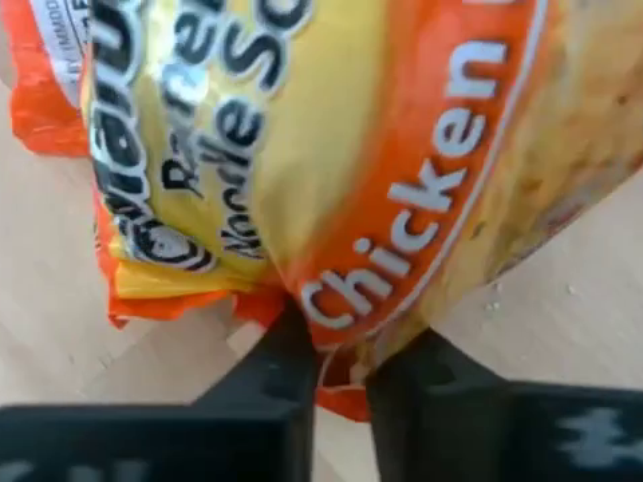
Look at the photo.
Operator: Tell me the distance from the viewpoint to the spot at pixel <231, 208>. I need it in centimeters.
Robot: 6.9 centimetres
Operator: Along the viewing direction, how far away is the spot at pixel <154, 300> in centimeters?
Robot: 9.2 centimetres
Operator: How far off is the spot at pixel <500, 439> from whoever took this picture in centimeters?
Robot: 4.4 centimetres
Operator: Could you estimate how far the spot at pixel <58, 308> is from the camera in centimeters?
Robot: 11.3 centimetres
